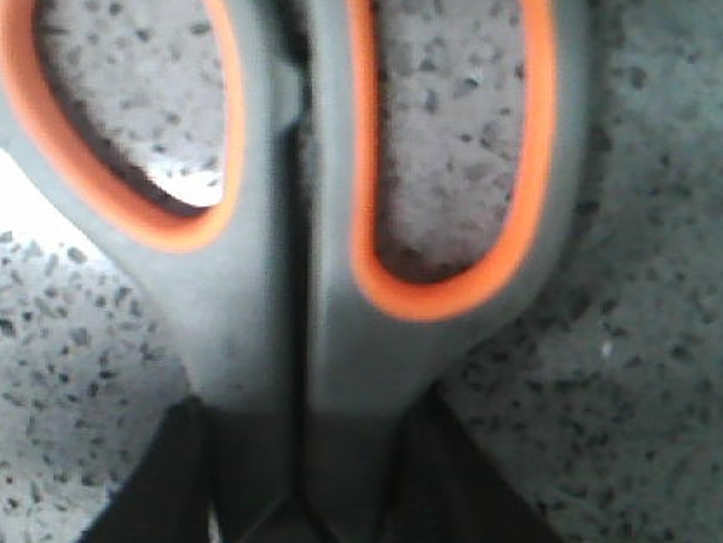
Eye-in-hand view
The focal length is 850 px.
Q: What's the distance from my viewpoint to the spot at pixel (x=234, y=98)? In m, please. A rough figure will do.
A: 0.10 m.
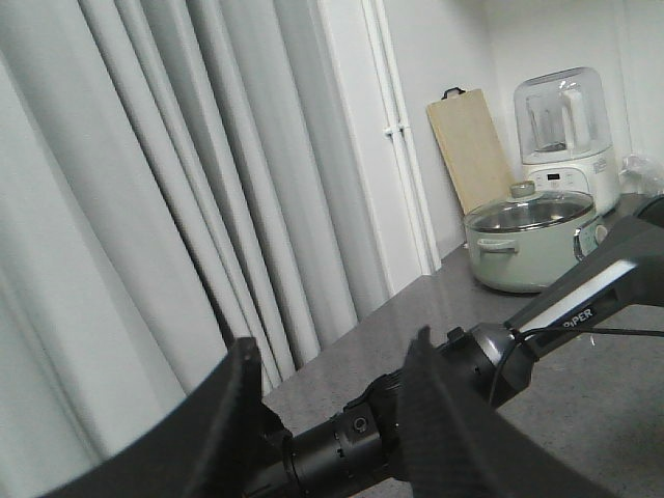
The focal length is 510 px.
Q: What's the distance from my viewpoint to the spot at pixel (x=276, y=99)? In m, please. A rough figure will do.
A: 0.91 m.
